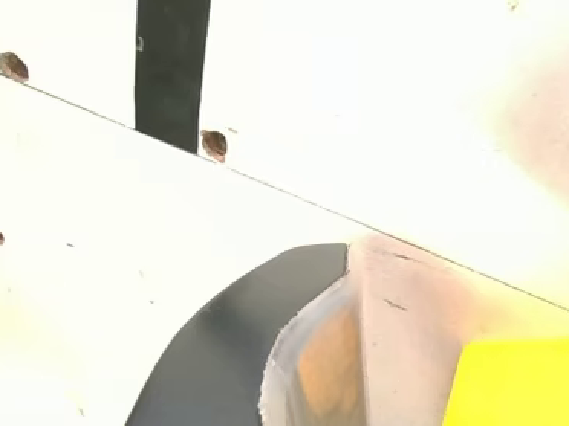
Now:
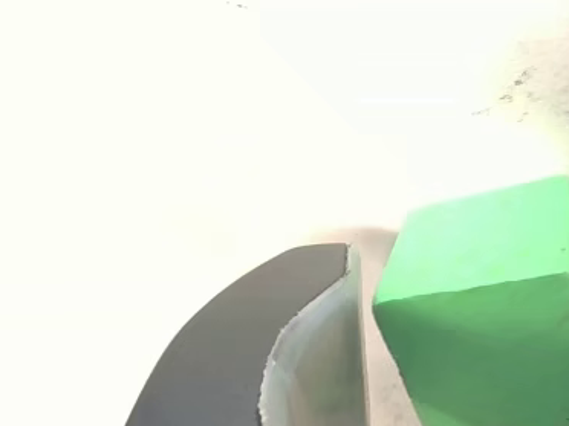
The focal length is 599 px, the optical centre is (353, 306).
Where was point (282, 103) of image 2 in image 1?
[410, 368]
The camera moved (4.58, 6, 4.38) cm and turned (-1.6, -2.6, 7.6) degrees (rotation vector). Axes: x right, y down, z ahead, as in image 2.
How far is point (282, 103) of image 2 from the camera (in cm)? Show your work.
In image 1: (410, 368)
Lens distortion: small
Corrected for the turn = (410, 368) rotated by (1.6, 2.6, -7.6) degrees = (444, 342)
Parallax in y = 342 - 103 = 239 px
Pixels from centre = 342 - 306 = 36 px
Depth = (focal length * move down - pixels from centre * move ahead) / parallax = (599 * 6 - 36 * 4.38) / 239 = (3594 - 157.68) / 239 = 3436.32 / 239 = 14.4 cm
